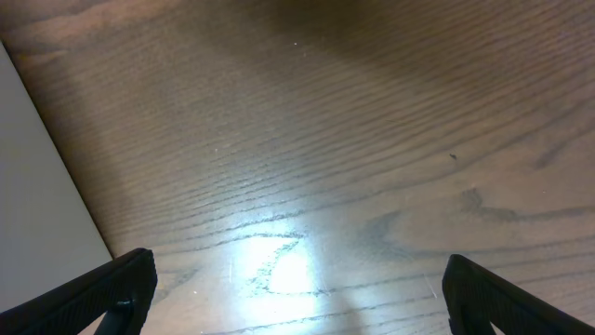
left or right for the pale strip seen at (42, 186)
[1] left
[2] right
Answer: 1
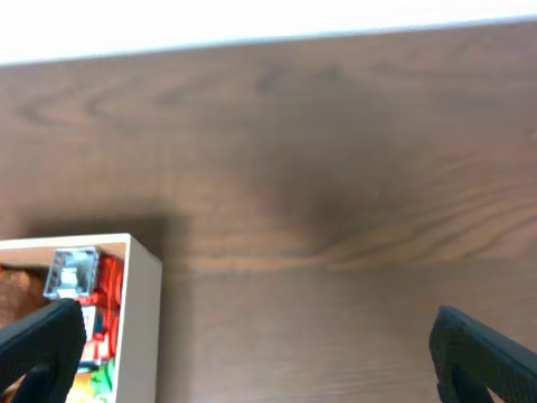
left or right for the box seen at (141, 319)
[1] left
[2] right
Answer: 1
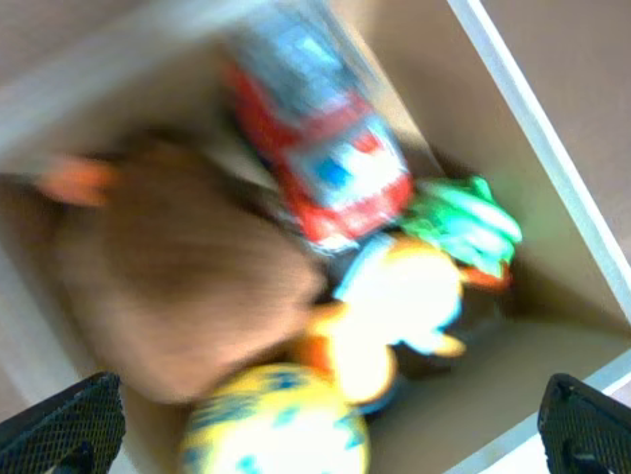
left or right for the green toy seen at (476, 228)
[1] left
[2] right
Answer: 2
